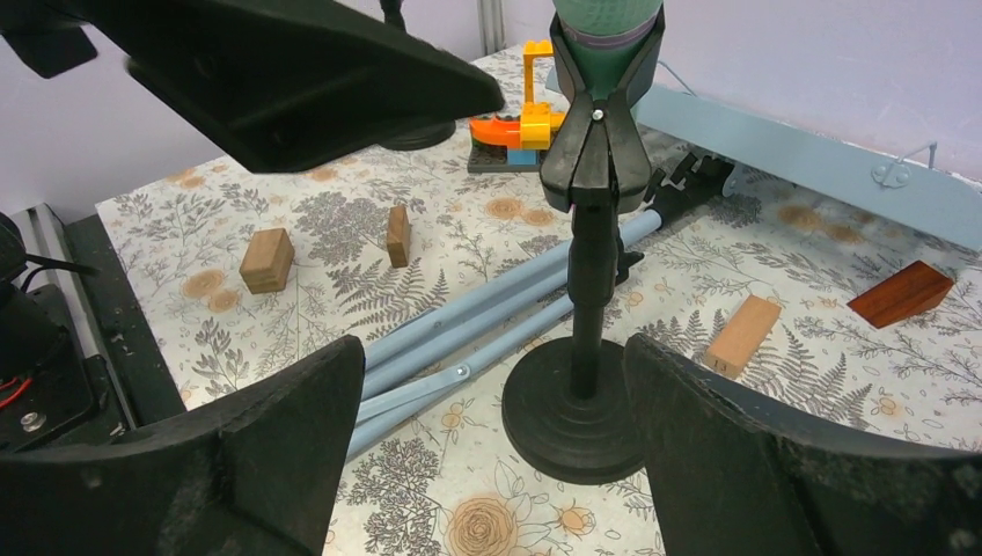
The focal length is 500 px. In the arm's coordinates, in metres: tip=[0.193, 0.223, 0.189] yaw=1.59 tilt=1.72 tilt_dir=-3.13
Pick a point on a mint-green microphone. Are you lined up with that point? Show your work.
Mint-green microphone: pixel (608, 26)
Spot straight below the gripper: below the picture
Offset right in the picture ≈ 0.044 m
Offset up in the picture ≈ 0.079 m
Picture right, in the arm's axes = (cos(yaw), sin(yaw)) = (cos(1.59), sin(1.59)) = (-0.019, 1.000)
Picture up, in the arm's axes = (-sin(yaw), cos(yaw)) = (-1.000, -0.019)
Move = offset right × picture right + offset up × picture up = 0.044 × (-0.019, 1.000) + 0.079 × (-1.000, -0.019) = (-0.080, 0.042) m
Goal = tip + move = (0.193, 0.223) + (-0.080, 0.042) = (0.113, 0.265) m
Distance to move = √((-0.080)² + 0.042²) = 0.090 m
Lined up (within 0.02 m)? 0.090 ≥ 0.02, so no
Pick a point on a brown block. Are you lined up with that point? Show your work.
Brown block: pixel (908, 294)
Spot straight below the gripper: below the picture
Offset right in the picture ≈ 0.297 m
Offset up in the picture ≈ 0.178 m
Picture right, in the arm's axes = (cos(yaw), sin(yaw)) = (cos(1.59), sin(1.59)) = (-0.019, 1.000)
Picture up, in the arm's axes = (-sin(yaw), cos(yaw)) = (-1.000, -0.019)
Move = offset right × picture right + offset up × picture up = 0.297 × (-0.019, 1.000) + 0.178 × (-1.000, -0.019) = (-0.184, 0.294) m
Goal = tip + move = (0.193, 0.223) + (-0.184, 0.294) = (0.009, 0.517) m
Distance to move = √((-0.184)² + 0.294²) = 0.347 m
Lined up (within 0.02 m)? 0.347 ≥ 0.02, so no
